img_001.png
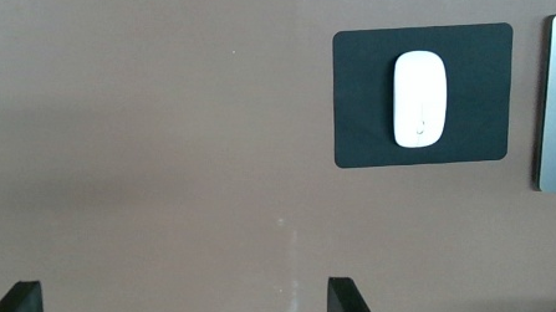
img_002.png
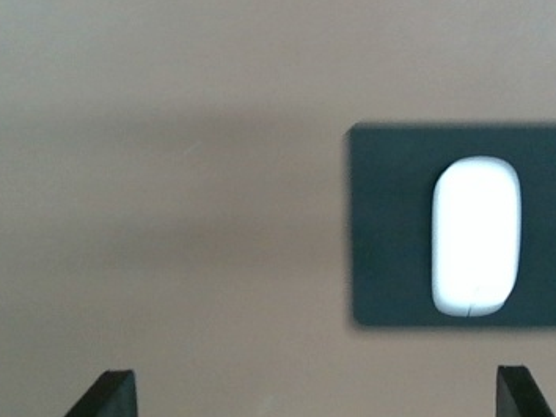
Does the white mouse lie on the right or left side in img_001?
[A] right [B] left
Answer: A
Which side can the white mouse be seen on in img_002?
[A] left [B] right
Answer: B
